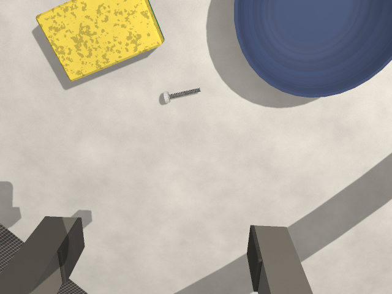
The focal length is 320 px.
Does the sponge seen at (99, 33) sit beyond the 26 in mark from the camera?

no

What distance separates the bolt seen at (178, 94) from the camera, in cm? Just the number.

33.6

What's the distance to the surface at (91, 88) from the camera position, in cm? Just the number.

34.2

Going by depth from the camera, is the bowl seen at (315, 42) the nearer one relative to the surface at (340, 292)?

yes

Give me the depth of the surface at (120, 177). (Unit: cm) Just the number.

38.8

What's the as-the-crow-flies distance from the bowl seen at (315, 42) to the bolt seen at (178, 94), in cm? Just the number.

14.6

